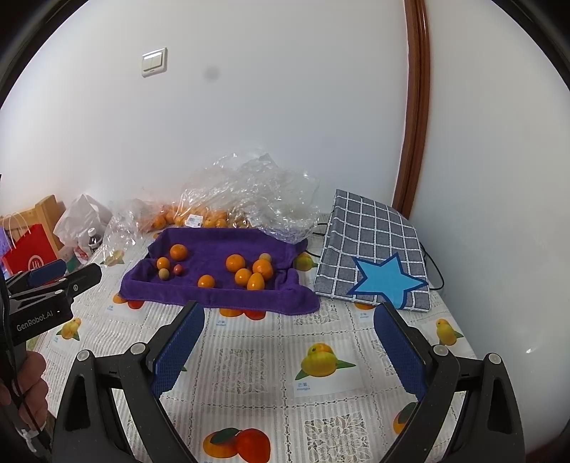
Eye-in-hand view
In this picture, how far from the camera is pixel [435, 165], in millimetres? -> about 501 millimetres
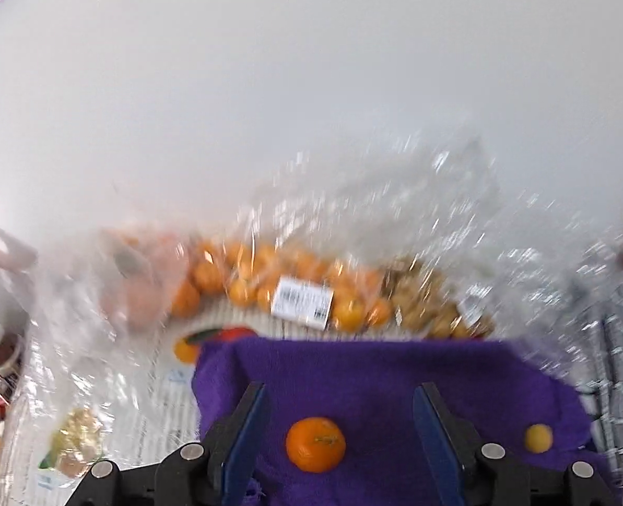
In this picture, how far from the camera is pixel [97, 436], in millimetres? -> about 197 millimetres
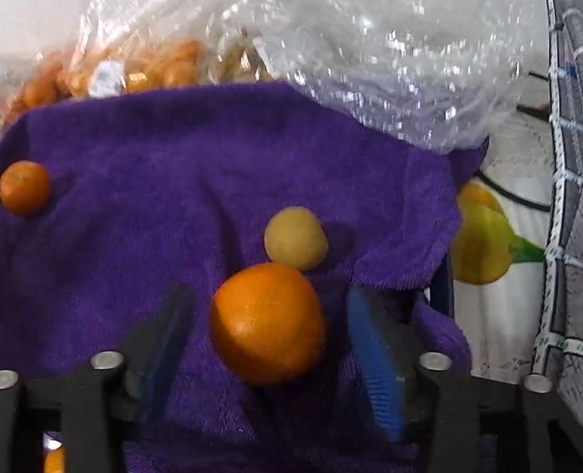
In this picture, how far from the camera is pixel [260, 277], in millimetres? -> about 110 millimetres
